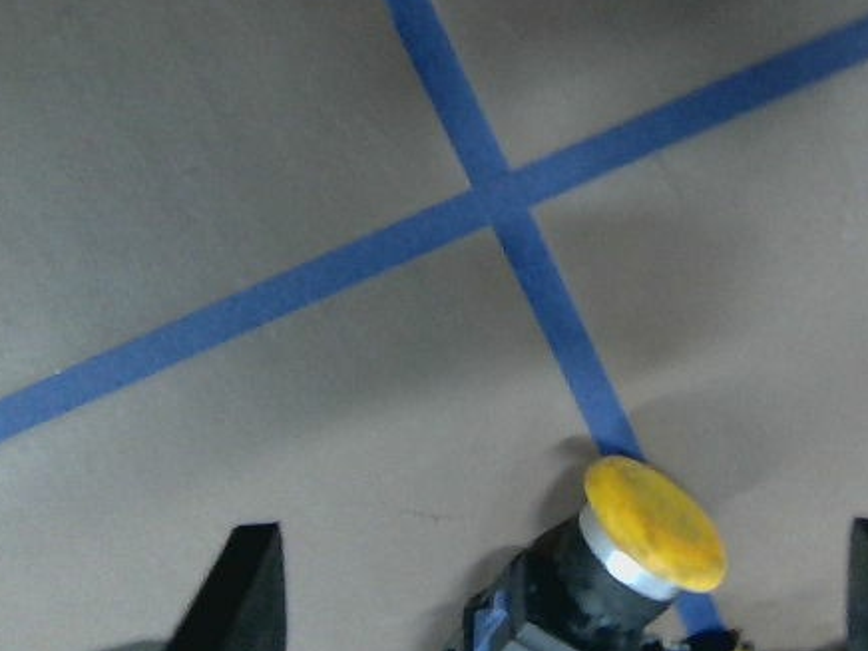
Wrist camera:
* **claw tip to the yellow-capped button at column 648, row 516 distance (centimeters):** 5.5
